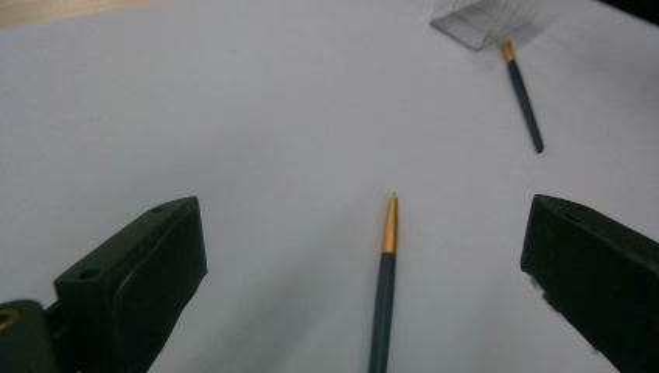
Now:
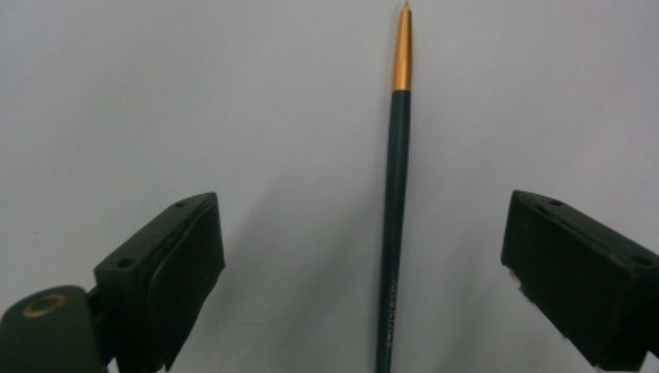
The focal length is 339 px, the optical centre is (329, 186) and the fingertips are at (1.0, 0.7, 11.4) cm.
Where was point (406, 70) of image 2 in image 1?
[393, 239]
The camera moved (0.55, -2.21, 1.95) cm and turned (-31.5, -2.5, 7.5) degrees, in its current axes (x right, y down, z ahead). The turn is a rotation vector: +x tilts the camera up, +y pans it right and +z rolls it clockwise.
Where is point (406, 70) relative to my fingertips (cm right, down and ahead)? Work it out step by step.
In image 1: (393, 239)
Lens distortion: small
With the camera's turn undone = (393, 239) rotated by (31.5, 2.5, -7.5) degrees = (408, 34)
Parallax in y = 34 - 70 = -36 px
Pixels from centre = 34 - 186 = -152 px
Depth = (focal length * move down - pixels from centre * move ahead) / parallax = (339 * (-2.21) - (-152) * 1.95) / (-36) = (-749.19 - (-296.4)) / (-36) = -452.79 / (-36) = 12.6 cm
Right of the camera = (x - centre x) * depth / focal length = (406 - 329) * 12.6 / 339 = 2.9 cm
Down from the camera = (y - centre y) * depth / focal length = (70 - 186) * 12.6 / 339 = -4.3 cm
Offset = (right, down, depth) - fingertips = (2.9, -4.3, 12.6) - (1.0, 0.7, 11.4) = (1.9, -5.0, 1.2) cm
Is that point where the fingertips would close? no
